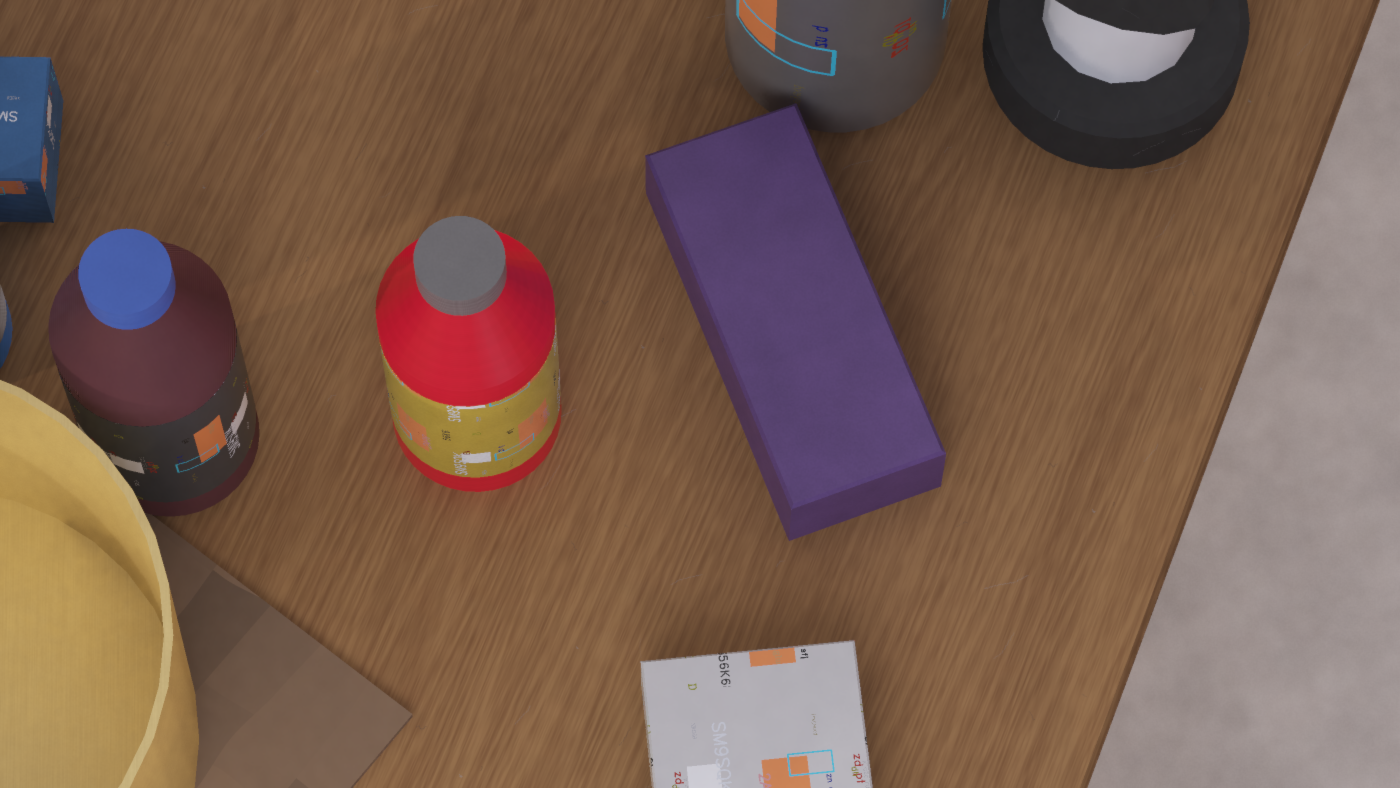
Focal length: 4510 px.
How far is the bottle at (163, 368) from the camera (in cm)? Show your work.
Real span ≈ 6.0 cm
Opposite edges: (66, 394), (241, 349)
Apparent span = √((241 − 66)² + (394 − 349)²) = 181 px
Depth = focal length × real span ÷ apparent span = 4510 × 6.0 ÷ 181 = 149.5 cm
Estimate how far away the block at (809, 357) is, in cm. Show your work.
Real span ≈ 14.7 cm
Opposite edges: (717, 131), (872, 510)
Apparent span = √((872 − 717)² + (510 − 131)²) = 409 px
Depth = focal length × real span ÷ apparent span = 4510 × 14.7 ÷ 409 = 162.1 cm
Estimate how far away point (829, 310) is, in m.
1.577
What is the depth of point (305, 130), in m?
1.640
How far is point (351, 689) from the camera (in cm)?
156.0
